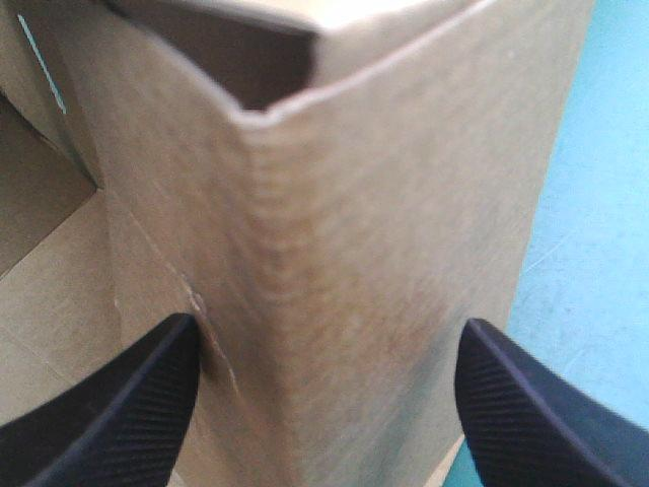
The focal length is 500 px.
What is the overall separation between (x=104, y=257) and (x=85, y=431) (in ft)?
0.817

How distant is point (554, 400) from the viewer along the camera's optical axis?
0.275 ft

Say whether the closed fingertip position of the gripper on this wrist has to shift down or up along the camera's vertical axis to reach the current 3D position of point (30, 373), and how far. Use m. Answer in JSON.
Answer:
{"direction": "down", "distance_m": 0.051}

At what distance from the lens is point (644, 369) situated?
0.203 metres

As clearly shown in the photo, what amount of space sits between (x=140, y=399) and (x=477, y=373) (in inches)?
2.67

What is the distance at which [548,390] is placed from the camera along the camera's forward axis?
3.43 inches

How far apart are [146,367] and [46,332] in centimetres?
23.1

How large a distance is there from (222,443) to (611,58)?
287mm

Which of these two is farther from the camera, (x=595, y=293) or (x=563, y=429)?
(x=595, y=293)

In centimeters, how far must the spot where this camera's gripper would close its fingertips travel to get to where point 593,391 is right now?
14.0

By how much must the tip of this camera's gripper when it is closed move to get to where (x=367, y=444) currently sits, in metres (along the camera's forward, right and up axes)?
(0.007, 0.010, -0.025)

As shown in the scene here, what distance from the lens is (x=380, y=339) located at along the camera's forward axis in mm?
108

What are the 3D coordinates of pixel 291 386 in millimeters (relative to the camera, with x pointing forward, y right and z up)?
(96, -6, -32)

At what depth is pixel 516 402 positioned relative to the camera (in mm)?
90

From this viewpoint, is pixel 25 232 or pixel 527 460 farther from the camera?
pixel 25 232

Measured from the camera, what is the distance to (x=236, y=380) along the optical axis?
0.113 meters

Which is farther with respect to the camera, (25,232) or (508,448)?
(25,232)

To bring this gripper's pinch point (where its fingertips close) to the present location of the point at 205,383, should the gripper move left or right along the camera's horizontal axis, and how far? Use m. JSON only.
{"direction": "left", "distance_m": 0.033}

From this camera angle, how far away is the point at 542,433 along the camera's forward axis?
80 mm

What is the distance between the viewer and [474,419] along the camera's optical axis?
0.110 metres

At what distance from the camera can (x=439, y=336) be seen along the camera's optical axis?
13.2 centimetres

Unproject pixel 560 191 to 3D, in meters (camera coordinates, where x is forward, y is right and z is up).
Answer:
(0.254, 0.119, 0.014)

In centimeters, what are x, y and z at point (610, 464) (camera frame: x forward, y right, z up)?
(6.5, 3.7, -3.2)

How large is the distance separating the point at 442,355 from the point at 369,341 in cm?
4.4

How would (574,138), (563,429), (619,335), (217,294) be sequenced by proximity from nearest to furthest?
(563,429) < (217,294) < (619,335) < (574,138)

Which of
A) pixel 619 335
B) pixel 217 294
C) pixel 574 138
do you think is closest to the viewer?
pixel 217 294
